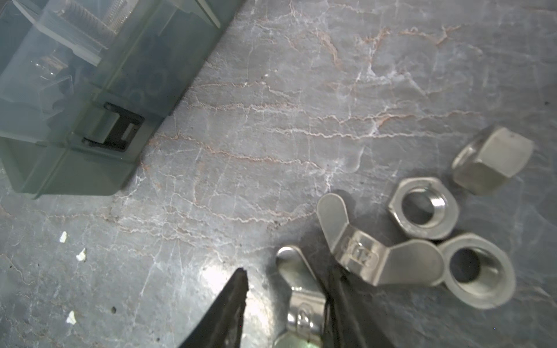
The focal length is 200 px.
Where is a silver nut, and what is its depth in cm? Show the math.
Position in the image: (436, 228)
Edge pixels: (400, 228), (447, 189)
Span in the image = sqrt((447 - 400)^2 + (228 - 189)^2) = 61 px
Actual span: about 2.5 cm
Depth = focal length * actual span / span in the image = 200 * 2.5 / 61 = 8.2 cm
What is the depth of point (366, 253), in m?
0.088
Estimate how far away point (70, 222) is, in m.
0.168
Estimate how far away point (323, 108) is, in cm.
11.8
